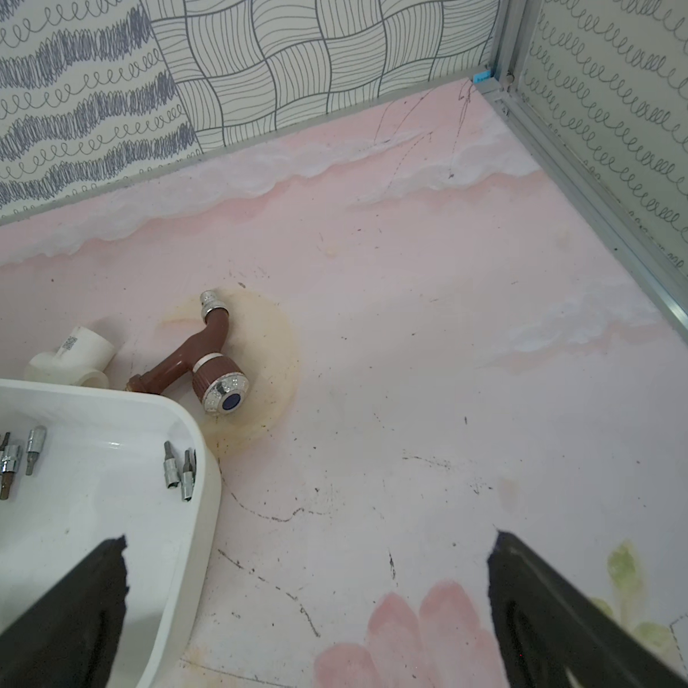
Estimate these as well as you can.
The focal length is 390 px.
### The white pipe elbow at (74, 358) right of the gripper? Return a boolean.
false

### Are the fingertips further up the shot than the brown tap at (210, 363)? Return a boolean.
false

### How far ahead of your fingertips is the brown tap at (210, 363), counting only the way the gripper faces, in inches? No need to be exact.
7 inches

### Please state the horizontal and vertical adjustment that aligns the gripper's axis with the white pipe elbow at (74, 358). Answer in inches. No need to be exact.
7 inches left, then 3 inches down

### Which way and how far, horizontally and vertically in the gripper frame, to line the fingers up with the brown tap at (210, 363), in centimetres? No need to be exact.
7 centimetres left, then 6 centimetres down

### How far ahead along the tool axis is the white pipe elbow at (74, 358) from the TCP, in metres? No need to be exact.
0.21 metres

